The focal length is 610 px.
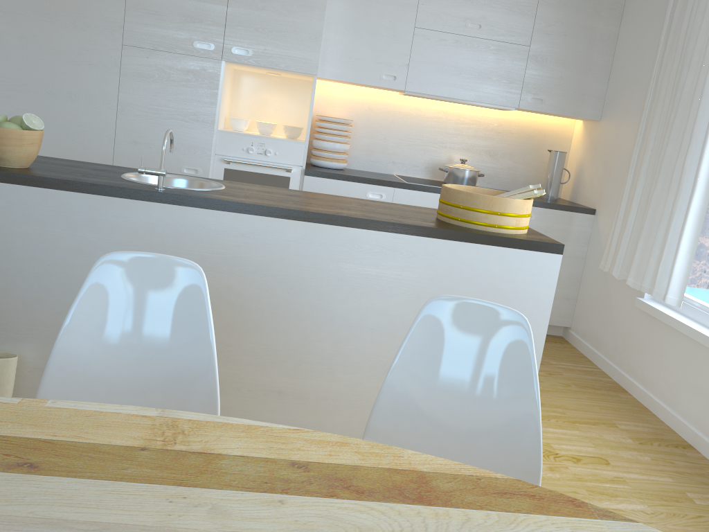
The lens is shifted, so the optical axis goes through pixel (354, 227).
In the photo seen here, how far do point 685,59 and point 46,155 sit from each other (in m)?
3.75

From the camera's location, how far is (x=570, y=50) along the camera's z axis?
4184mm

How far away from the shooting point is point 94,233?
2.16m

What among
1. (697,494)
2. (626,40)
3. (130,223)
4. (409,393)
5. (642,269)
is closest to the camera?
(409,393)

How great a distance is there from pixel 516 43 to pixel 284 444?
369 cm

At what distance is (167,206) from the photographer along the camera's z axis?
2161 millimetres

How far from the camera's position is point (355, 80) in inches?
161

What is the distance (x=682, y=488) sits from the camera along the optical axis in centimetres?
255

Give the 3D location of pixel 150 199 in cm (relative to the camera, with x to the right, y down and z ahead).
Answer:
(-72, -10, 215)

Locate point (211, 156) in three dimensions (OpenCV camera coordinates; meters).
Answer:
(-0.91, -0.45, 3.92)

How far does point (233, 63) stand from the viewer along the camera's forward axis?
384cm

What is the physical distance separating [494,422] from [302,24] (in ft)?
9.78

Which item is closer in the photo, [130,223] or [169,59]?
[130,223]

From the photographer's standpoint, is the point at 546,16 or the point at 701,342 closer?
the point at 701,342

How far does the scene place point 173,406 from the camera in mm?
1478

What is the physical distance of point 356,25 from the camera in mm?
4033

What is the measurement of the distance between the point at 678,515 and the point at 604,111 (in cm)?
275

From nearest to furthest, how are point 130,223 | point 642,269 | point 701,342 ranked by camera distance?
1. point 130,223
2. point 701,342
3. point 642,269

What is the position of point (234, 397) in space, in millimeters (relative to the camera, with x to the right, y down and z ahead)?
(-453, 643, 2309)

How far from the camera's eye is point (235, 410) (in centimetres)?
232

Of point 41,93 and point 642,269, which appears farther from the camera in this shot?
point 41,93

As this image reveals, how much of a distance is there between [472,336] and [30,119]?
5.76 feet

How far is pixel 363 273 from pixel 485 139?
2.69 m
